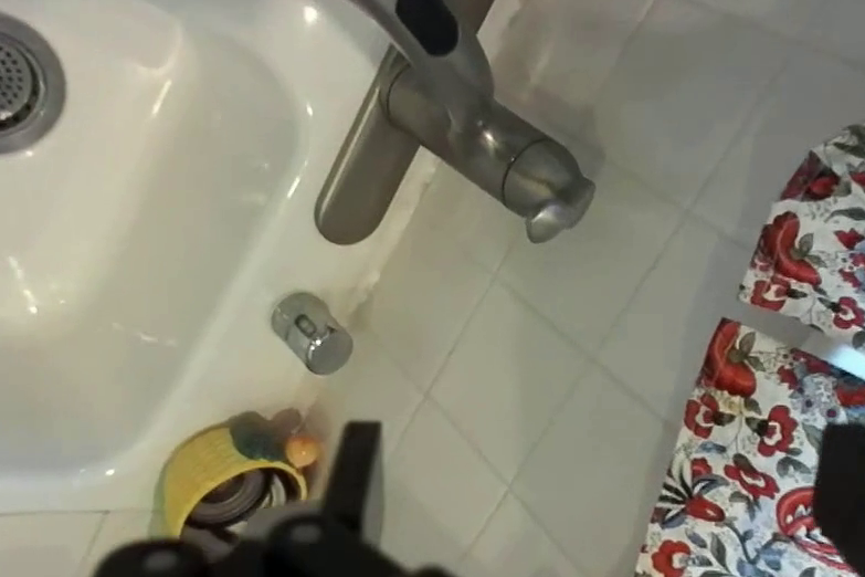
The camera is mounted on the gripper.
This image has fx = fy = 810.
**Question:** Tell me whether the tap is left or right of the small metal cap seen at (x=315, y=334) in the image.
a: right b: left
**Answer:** a

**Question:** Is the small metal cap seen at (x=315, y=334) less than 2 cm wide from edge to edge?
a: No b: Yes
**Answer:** a

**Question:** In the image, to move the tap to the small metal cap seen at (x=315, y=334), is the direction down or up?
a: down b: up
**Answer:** a

